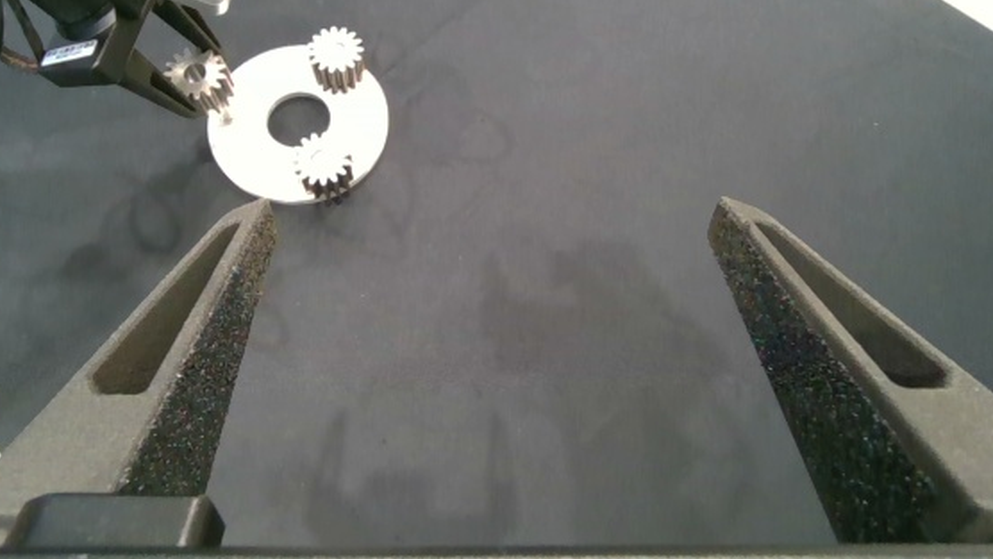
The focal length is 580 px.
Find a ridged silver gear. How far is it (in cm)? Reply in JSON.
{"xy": [206, 88], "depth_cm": 39.1}
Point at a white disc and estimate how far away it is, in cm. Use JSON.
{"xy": [274, 79], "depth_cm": 45.9}
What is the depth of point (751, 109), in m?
0.478
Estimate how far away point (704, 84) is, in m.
0.484
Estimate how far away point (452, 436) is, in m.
0.380
